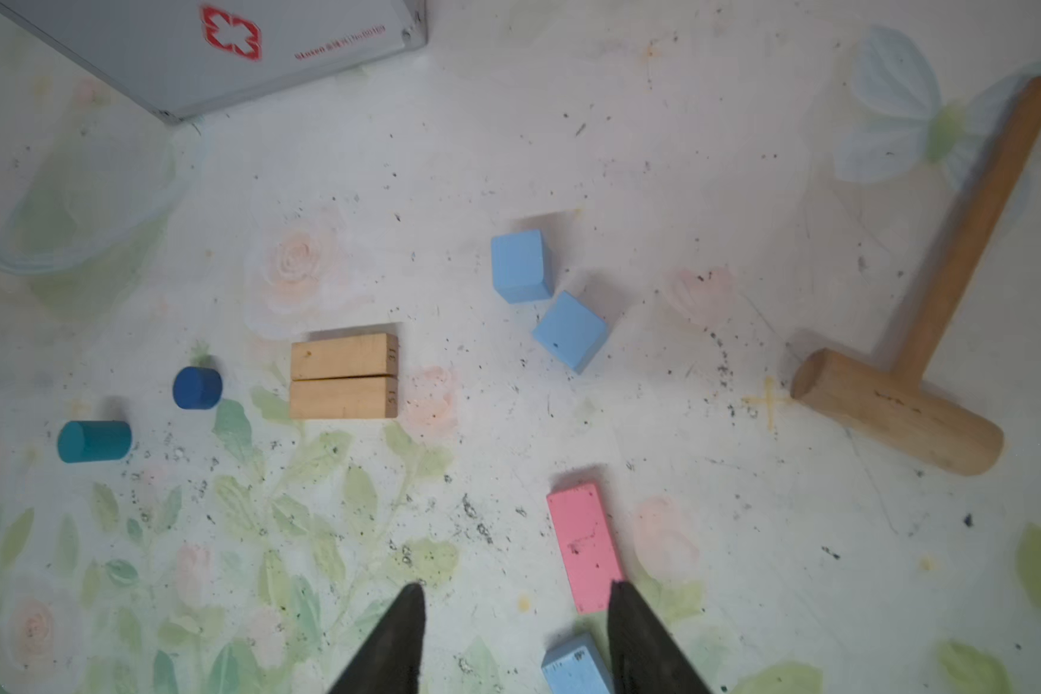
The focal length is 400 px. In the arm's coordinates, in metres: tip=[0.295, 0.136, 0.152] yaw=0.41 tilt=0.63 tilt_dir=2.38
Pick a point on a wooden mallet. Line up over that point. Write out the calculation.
Wooden mallet: at (901, 407)
Going straight down, the gripper lands at: (576, 502)
Gap right in the picture ≈ 0.144 m
Gap up in the picture ≈ 0.046 m
Picture right, in the arm's axes = (cos(yaw), sin(yaw)) = (cos(0.41), sin(0.41)) = (0.917, 0.399)
Picture up, in the arm's axes = (-sin(yaw), cos(yaw)) = (-0.399, 0.917)
Move = gap right × picture right + gap up × picture up = 0.144 × (0.917, 0.399) + 0.046 × (-0.399, 0.917) = (0.114, 0.100) m
New position = tip + move = (0.295, 0.136) + (0.114, 0.100) = (0.409, 0.236) m
Length of the move = √(0.114² + 0.100²) = 0.152 m
Lined up before the move (within 0.02 m)? 0.152 ≥ 0.02, so no
